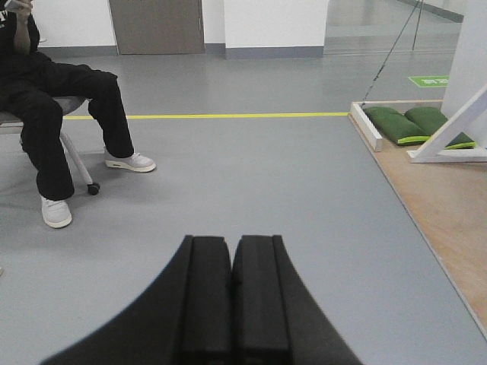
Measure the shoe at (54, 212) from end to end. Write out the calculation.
Physical span ≈ 10.9 cm
Edges: (42, 212), (69, 212)
Apparent span = 69 - 42 = 27 px
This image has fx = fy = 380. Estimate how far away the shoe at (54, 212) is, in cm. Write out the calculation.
Depth = focal length * physical span / apparent span = 380 * 10.9 / 27 = 153.4 cm
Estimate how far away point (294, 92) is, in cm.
289.5
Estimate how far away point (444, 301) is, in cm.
118.9
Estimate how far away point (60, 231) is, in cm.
155.2
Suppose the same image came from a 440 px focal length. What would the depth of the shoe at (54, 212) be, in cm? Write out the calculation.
Depth = focal length * physical span / apparent span = 440 * 10.9 / 27 = 177.6 cm
